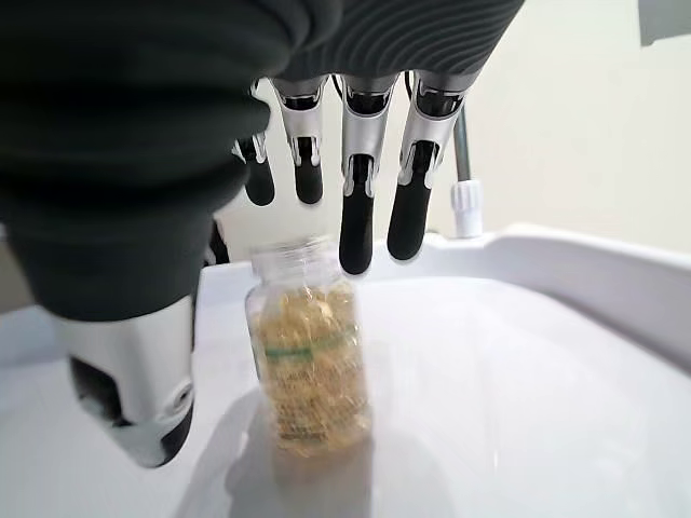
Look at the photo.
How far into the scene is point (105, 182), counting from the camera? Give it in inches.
Approximately 1.7 inches.

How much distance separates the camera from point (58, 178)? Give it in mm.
Maybe 42 millimetres.

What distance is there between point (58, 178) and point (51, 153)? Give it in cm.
It comes to 0.3 centimetres.

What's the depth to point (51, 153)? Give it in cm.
Point (51, 153) sits about 4.1 centimetres away.

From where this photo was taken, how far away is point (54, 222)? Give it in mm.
That's 43 millimetres.

